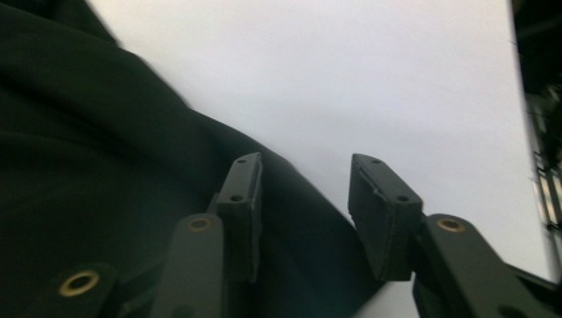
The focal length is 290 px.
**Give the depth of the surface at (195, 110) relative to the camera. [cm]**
about 16.5 cm

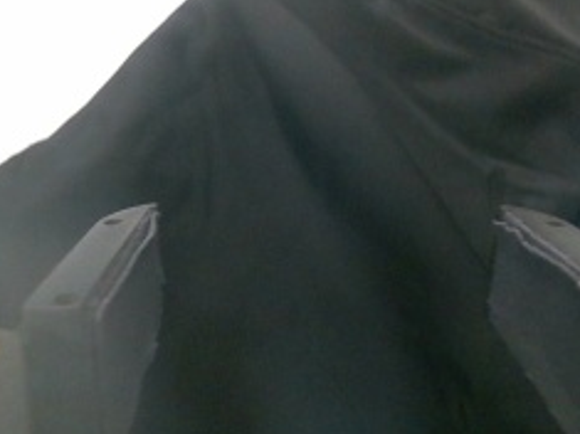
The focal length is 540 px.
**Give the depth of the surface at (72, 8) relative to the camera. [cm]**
about 22.6 cm

